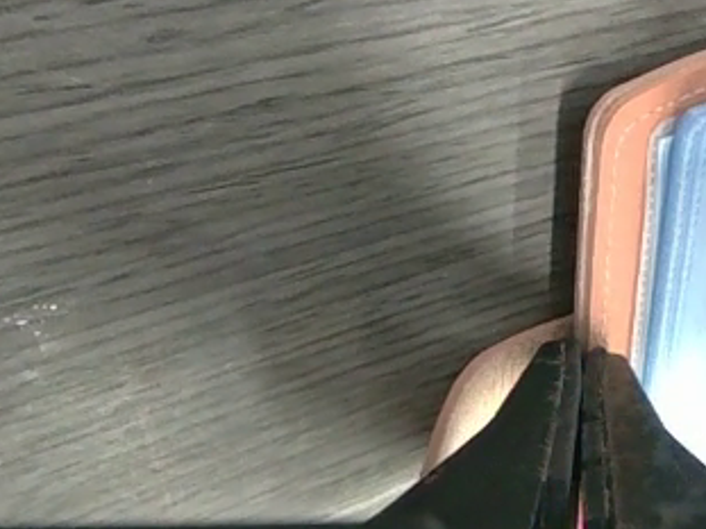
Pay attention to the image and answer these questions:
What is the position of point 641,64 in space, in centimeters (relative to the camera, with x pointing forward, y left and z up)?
(12.4, -3.7, 2.6)

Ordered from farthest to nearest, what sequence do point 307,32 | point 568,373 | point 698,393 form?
1. point 698,393
2. point 568,373
3. point 307,32

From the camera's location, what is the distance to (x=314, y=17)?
3.97 inches

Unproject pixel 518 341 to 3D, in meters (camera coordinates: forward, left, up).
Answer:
(0.146, -0.025, -0.012)

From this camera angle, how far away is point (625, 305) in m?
0.142

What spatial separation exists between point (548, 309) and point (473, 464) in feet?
0.184

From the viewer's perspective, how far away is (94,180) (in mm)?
103

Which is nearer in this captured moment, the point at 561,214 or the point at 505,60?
the point at 505,60

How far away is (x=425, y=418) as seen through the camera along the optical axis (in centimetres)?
14.9

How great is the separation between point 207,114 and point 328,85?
1.3 cm

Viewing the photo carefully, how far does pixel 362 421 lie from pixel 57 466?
0.039m

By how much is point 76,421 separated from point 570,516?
5.9cm

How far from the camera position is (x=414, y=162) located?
0.118 m

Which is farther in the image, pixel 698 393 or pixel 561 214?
pixel 698 393

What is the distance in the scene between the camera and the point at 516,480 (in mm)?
89

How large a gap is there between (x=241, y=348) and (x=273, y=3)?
0.144ft

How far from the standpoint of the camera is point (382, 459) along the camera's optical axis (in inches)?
5.90

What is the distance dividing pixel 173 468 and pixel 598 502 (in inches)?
2.52

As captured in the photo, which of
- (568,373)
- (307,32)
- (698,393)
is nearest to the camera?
(307,32)

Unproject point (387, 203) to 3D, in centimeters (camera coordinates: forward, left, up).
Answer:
(11.9, -0.4, 0.7)

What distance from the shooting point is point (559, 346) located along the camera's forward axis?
0.138 metres

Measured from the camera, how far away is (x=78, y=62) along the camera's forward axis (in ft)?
0.310

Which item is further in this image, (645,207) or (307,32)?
(645,207)
